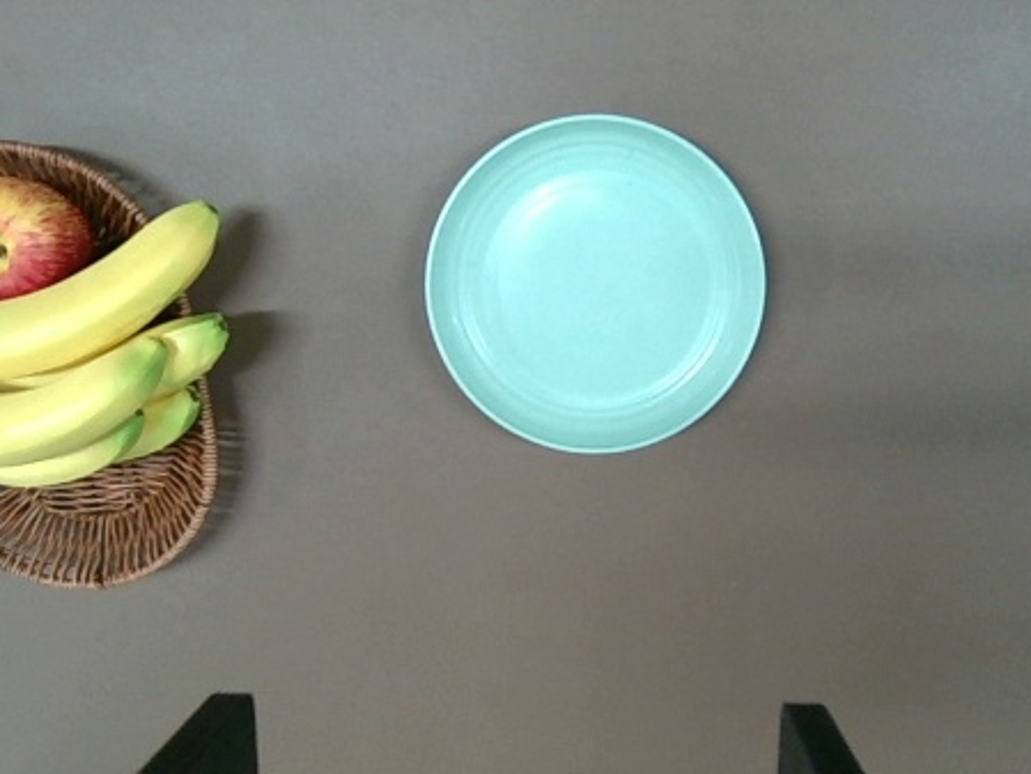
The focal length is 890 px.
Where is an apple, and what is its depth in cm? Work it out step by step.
Pixel: (8, 235)
Edges: (13, 177), (13, 297)
Apparent size = 297 - 177 = 120 px
Actual size: about 6.5 cm
Distance = focal length * actual size / apparent size = 890 * 6.5 / 120 = 48.2 cm
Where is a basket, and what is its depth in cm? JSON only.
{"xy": [86, 522], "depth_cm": 58.7}
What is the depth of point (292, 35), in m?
0.51
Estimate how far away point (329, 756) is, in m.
0.64
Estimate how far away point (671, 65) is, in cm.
51.0
